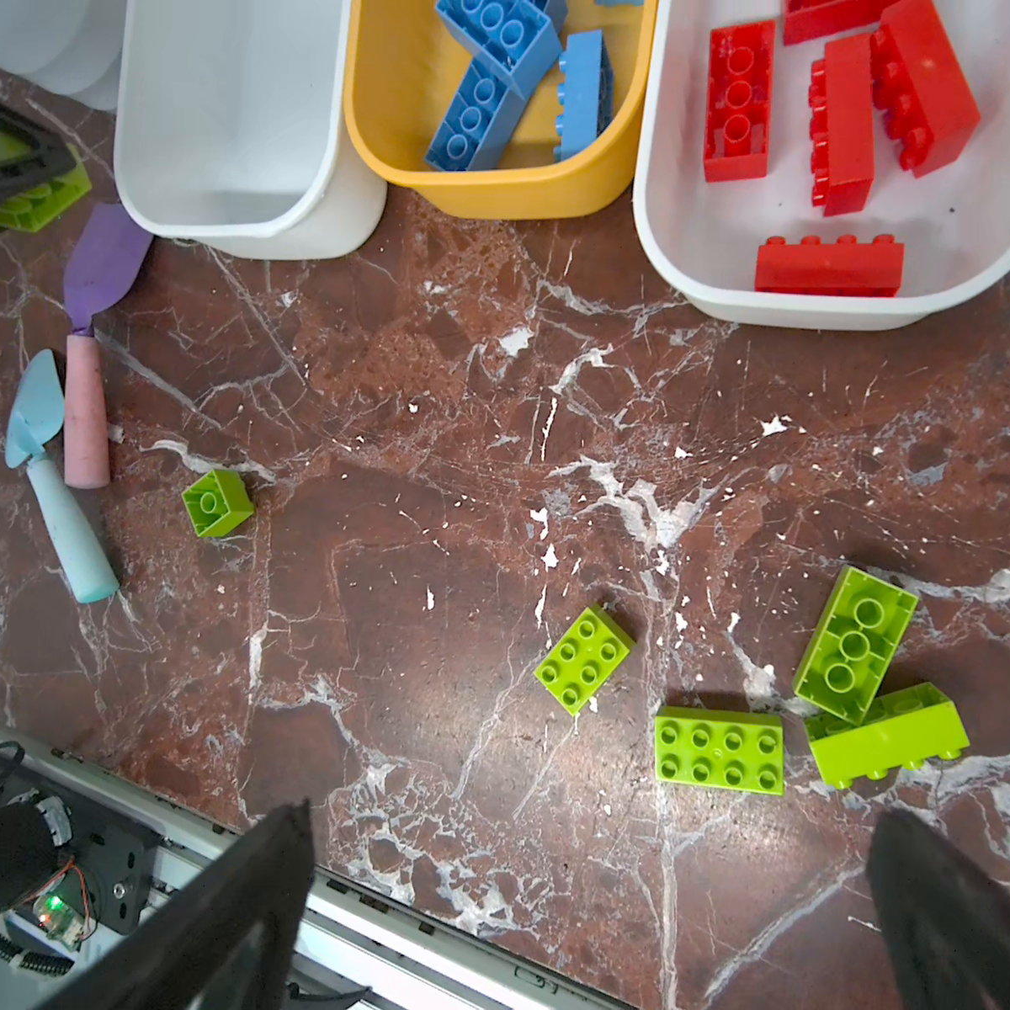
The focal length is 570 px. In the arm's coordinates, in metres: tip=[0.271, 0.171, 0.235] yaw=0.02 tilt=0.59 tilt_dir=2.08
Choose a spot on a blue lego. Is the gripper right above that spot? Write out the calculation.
Blue lego: at (589, 75)
Going straight down, the gripper lands at: (700, 626)
Error right in the image ≈ -0.050 m
Error up in the image ≈ 0.270 m
Image right, in the arm's axes = (cos(yaw), sin(yaw)) = (cos(0.02), sin(0.02)) = (1.000, 0.020)
Image up, in the arm's axes = (-sin(yaw), cos(yaw)) = (-0.020, 1.000)
Move = error right × image right + error up × image up = -0.050 × (1.000, 0.020) + 0.270 × (-0.020, 1.000) = (-0.055, 0.269) m
Target = tip + move = (0.271, 0.171) + (-0.055, 0.269) = (0.216, 0.440) m
Length of the move = √((-0.055)² + 0.269²) = 0.275 m
Lined up (within 0.02 m)? 0.275 ≥ 0.02, so no
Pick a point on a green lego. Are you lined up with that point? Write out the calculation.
Green lego: at (713, 748)
Going straight down, the gripper lands at: (700, 626)
Error right in the image ≈ 0.007 m
Error up in the image ≈ -0.055 m
Image right, in the arm's axes = (cos(yaw), sin(yaw)) = (cos(0.02), sin(0.02)) = (1.000, 0.020)
Image up, in the arm's axes = (-sin(yaw), cos(yaw)) = (-0.020, 1.000)
Move = error right × image right + error up × image up = 0.007 × (1.000, 0.020) + (-0.055) × (-0.020, 1.000) = (0.008, -0.055) m
Target = tip + move = (0.271, 0.171) + (0.008, -0.055) = (0.279, 0.116) m
Length of the move = √(0.008² + (-0.055)²) = 0.056 m
Lined up (within 0.02 m)? 0.056 ≥ 0.02, so no
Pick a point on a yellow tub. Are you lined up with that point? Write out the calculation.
Yellow tub: at (404, 61)
Going straight down, the gripper lands at: (700, 626)
Error right in the image ≈ -0.163 m
Error up in the image ≈ 0.306 m
Image right, in the arm's axes = (cos(yaw), sin(yaw)) = (cos(0.02), sin(0.02)) = (1.000, 0.020)
Image up, in the arm's axes = (-sin(yaw), cos(yaw)) = (-0.020, 1.000)
Move = error right × image right + error up × image up = -0.163 × (1.000, 0.020) + 0.306 × (-0.020, 1.000) = (-0.169, 0.303) m
Target = tip + move = (0.271, 0.171) + (-0.169, 0.303) = (0.102, 0.474) m
Length of the move = √((-0.169)² + 0.303²) = 0.347 m
Lined up (within 0.02 m)? 0.347 ≥ 0.02, so no
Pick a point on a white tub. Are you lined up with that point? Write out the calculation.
White tub: at (965, 215)
Going straight down, the gripper lands at: (700, 626)
Error right in the image ≈ 0.129 m
Error up in the image ≈ 0.189 m
Image right, in the arm's axes = (cos(yaw), sin(yaw)) = (cos(0.02), sin(0.02)) = (1.000, 0.020)
Image up, in the arm's axes = (-sin(yaw), cos(yaw)) = (-0.020, 1.000)
Move = error right × image right + error up × image up = 0.129 × (1.000, 0.020) + 0.189 × (-0.020, 1.000) = (0.125, 0.192) m
Target = tip + move = (0.271, 0.171) + (0.125, 0.192) = (0.396, 0.363) m
Length of the move = √(0.125² + 0.192²) = 0.229 m
Lined up (within 0.02 m)? 0.229 ≥ 0.02, so no
